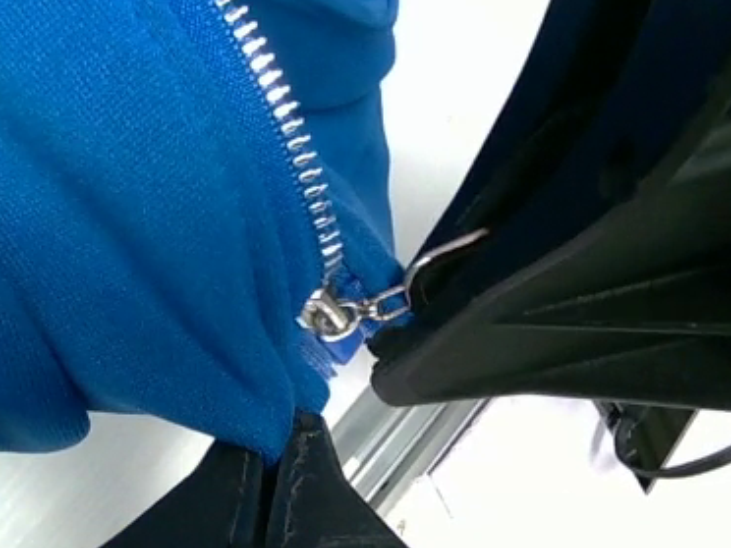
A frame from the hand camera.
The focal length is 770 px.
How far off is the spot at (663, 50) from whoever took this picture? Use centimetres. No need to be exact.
10 centimetres.

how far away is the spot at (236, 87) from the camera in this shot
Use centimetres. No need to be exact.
About 11 centimetres from the camera.

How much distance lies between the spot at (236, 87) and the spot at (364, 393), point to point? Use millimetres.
About 211 millimetres.

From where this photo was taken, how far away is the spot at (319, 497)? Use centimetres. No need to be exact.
I'd say 10 centimetres.

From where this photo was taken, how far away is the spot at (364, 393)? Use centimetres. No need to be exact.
Roughly 30 centimetres.

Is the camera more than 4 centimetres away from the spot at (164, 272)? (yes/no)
Yes

